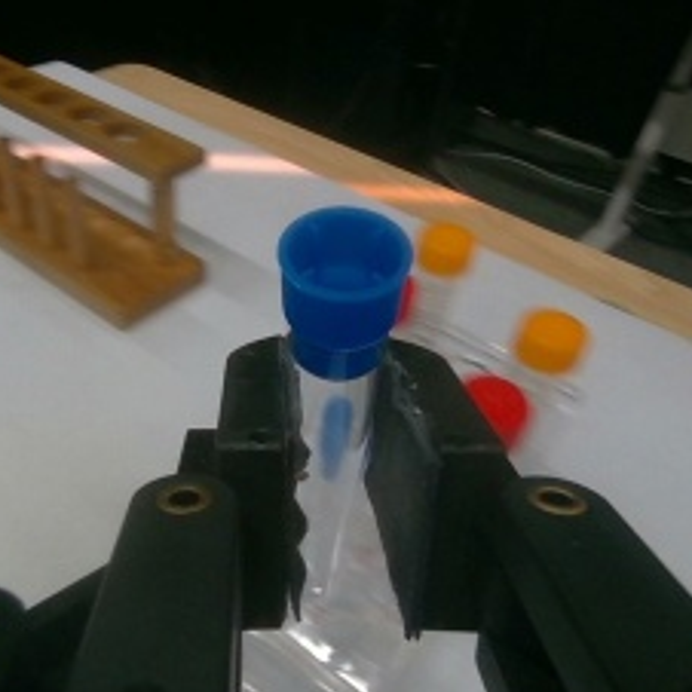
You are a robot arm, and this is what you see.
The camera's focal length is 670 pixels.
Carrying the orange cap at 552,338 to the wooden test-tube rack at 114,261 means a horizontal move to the left in the frame.
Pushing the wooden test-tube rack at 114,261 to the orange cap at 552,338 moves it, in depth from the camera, closer
